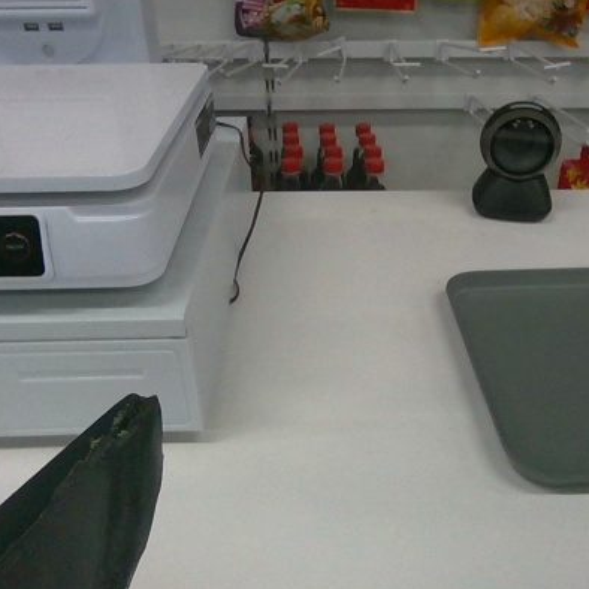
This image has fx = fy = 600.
How far past the fingertips, in the pointing direction, is the white register machine at (51,214)? Reply in plain English.
Answer:
The fingertips would draw level with the white register machine at (51,214) after a forward move of 225 mm.
Do you need to move left to be aligned with the white register machine at (51,214)? Return a boolean.
Answer:
True
